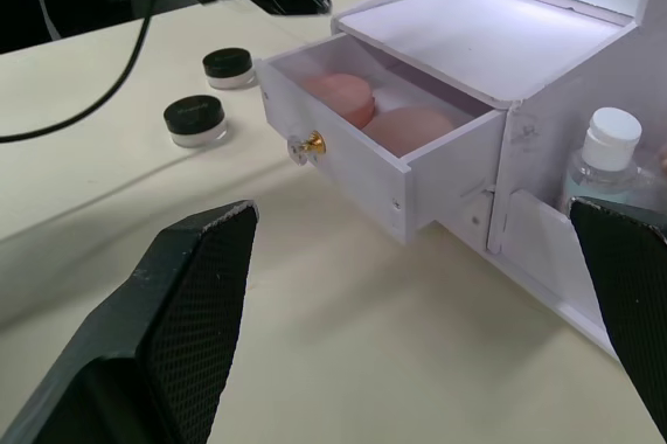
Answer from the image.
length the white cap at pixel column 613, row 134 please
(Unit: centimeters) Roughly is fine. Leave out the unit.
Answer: 3
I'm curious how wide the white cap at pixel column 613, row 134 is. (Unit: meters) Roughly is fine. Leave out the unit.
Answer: 0.02
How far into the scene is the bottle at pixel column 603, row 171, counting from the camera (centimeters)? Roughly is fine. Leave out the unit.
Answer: 22
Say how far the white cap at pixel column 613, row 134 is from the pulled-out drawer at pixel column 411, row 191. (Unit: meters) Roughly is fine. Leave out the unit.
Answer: 0.10
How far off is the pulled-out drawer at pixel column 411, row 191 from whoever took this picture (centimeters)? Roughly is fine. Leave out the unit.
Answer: 21
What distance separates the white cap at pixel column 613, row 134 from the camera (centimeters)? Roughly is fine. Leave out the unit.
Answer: 22
